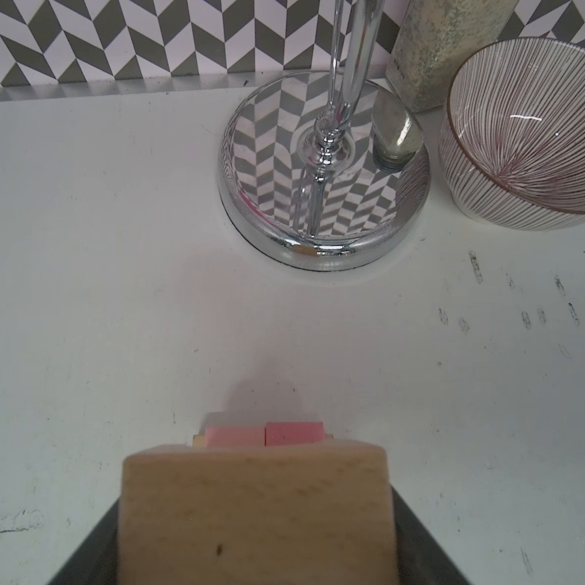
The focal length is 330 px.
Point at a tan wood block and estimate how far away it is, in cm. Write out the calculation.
Position in the image: (256, 495)
Opposite edges: (119, 509), (393, 509)
Span in pixels = 393 − 119 = 274 px
Physical span ≈ 5.9 cm
Distance = focal length × physical span / span in pixels = 330 × 5.9 / 274 = 7.1 cm
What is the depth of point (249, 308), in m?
0.215
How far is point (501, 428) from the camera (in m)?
0.188
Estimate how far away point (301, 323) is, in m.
0.211
